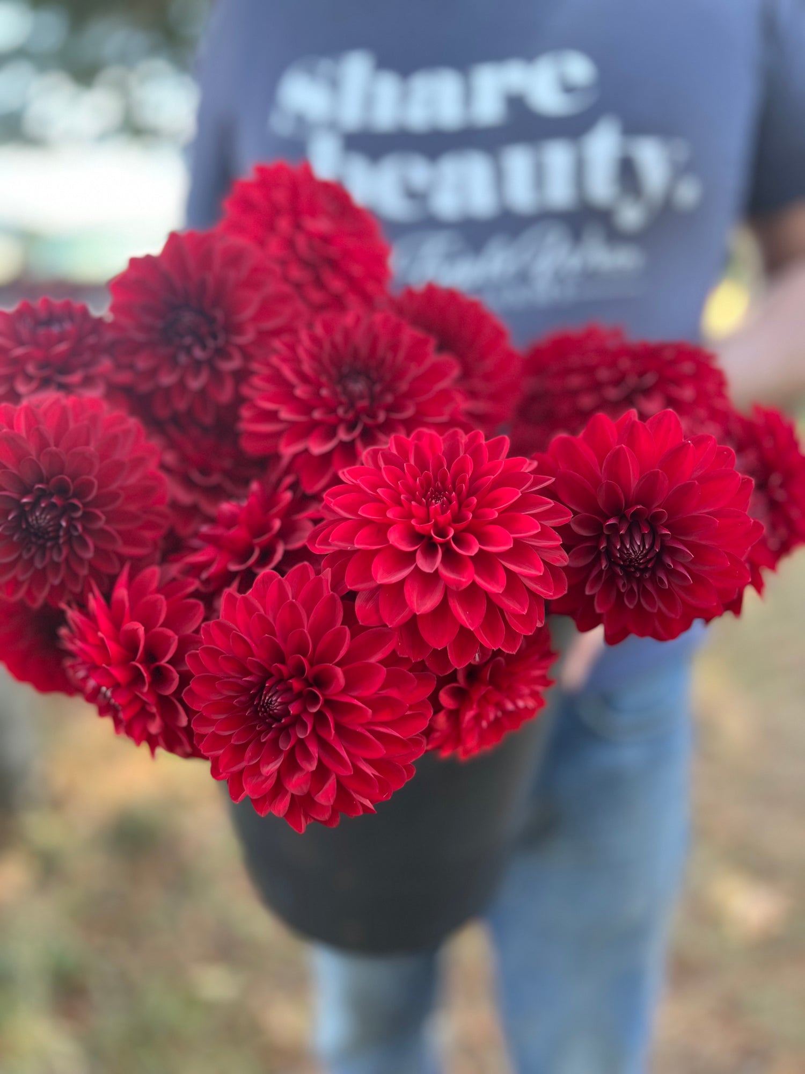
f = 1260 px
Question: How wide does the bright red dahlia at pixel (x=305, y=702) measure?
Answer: 10 centimeters wide.

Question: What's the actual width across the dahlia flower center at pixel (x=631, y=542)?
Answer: That'd be about 3 centimeters.

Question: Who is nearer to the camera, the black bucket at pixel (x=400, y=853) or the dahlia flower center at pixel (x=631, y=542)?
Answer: Looks like the dahlia flower center.

